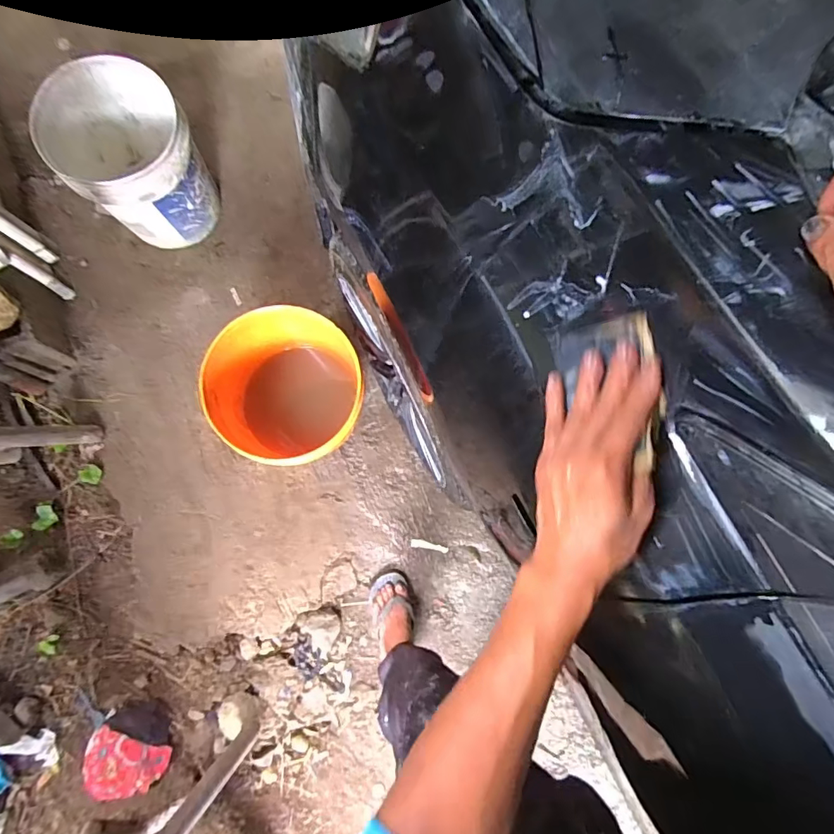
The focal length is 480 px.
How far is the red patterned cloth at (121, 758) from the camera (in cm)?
107.3
